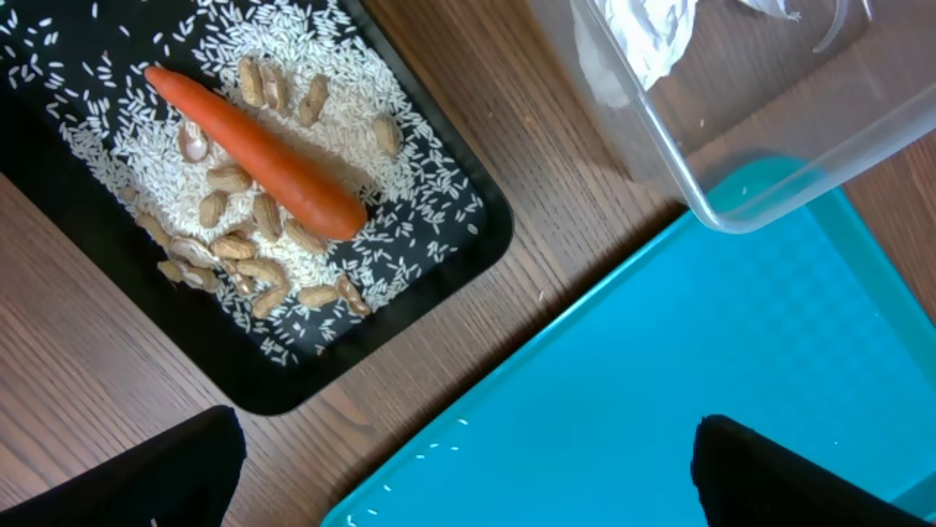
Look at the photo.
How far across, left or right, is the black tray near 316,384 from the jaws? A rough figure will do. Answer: 9 cm left or so.
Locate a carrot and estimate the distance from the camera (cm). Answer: 258,154, 25 cm
